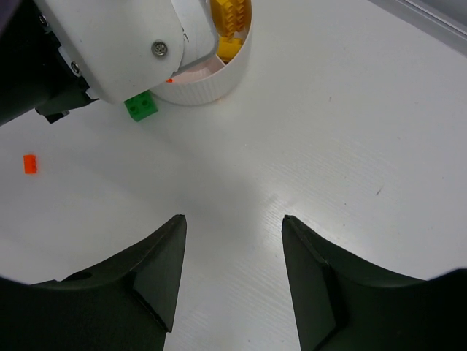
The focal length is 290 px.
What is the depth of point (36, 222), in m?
0.364
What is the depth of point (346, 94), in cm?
37.2
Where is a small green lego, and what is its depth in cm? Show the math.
Location: (141, 106)
Endpoints: (129, 112), (153, 100)
Apparent size = √((153 − 129)² + (112 − 100)²) = 27 px
Actual size ≈ 3.2 cm
Distance from the camera = focal length × actual size ÷ apparent size = 290 × 3.2 ÷ 27 = 34.4 cm
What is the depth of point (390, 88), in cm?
37.2
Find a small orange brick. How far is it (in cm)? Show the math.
Location: (30, 160)
Endpoints: (30, 154), (30, 173)
Apparent size = 173 − 154 = 19 px
Actual size ≈ 2.5 cm
Distance from the camera = focal length × actual size ÷ apparent size = 290 × 2.5 ÷ 19 = 38.2 cm
